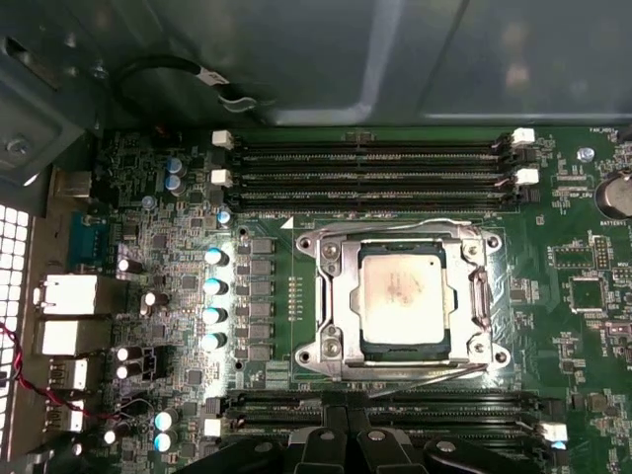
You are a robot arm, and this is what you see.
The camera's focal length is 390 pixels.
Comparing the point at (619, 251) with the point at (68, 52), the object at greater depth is the point at (619, 251).
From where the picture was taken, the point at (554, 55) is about 6.0 in away.
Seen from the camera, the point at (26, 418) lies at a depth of 6.3 in.
